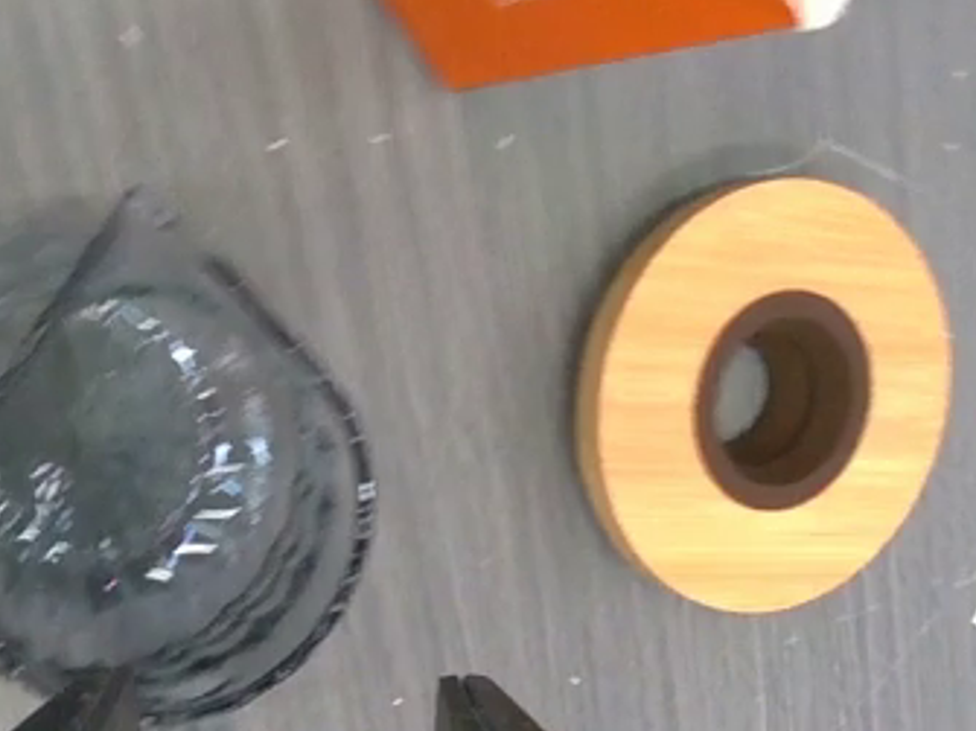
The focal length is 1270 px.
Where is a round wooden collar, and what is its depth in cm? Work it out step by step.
Pixel: (753, 514)
Edges: (763, 182), (763, 610)
Size in pixels = 610 - 182 = 428 px
Physical size ~ 11.8 cm
Depth = focal length * physical size / size in pixels = 1270 * 11.8 / 428 = 35.0 cm
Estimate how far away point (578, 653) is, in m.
0.373
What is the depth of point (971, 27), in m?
0.374
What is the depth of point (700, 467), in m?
0.342
